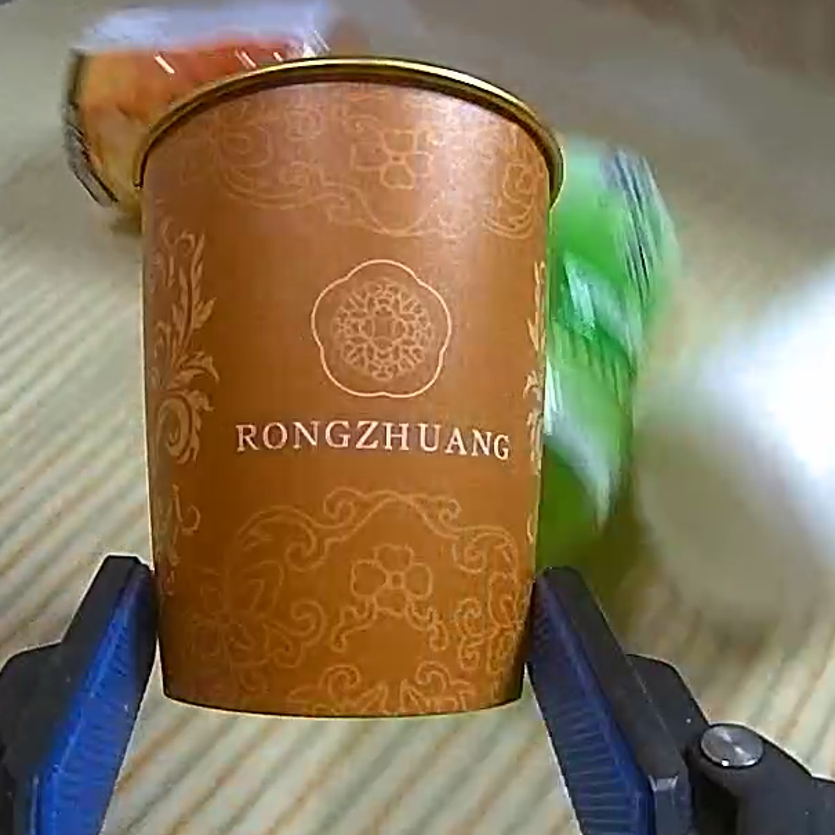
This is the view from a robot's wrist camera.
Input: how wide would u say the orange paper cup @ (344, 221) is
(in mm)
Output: 51 mm.
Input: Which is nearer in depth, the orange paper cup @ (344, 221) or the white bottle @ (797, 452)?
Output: The orange paper cup.
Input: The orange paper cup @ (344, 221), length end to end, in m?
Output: 0.077 m.
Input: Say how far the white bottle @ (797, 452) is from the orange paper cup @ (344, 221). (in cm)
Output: 13.0 cm.
